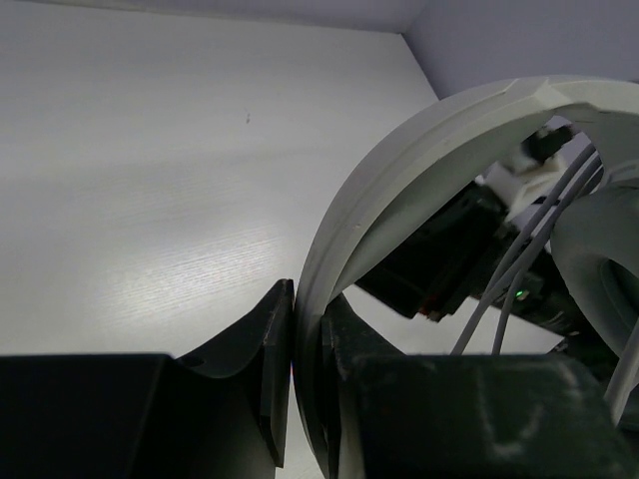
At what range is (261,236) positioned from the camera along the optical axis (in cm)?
49.0

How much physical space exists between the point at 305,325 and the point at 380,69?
74.8 centimetres

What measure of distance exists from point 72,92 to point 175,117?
0.114 metres

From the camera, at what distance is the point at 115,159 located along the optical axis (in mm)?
441

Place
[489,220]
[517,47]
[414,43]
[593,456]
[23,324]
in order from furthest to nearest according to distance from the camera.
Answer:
[414,43], [517,47], [23,324], [489,220], [593,456]

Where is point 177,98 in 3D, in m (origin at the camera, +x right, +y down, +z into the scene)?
(-0.192, -0.194, 0.512)

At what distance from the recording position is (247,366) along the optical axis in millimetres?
65

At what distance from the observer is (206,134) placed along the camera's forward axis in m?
0.511

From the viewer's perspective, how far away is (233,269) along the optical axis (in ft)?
1.494

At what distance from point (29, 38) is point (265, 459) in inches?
22.47

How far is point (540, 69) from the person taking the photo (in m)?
0.662

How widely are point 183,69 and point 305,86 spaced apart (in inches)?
7.60

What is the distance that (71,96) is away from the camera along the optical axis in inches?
17.54

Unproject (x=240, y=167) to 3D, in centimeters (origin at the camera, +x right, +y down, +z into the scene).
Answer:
(-10.9, -10.3, 51.6)

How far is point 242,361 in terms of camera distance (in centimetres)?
7.5

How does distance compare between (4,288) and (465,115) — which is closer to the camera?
(465,115)

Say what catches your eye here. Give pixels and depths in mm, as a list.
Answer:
- curved headband (391, 183): 99 mm

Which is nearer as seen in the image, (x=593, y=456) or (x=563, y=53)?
(x=593, y=456)
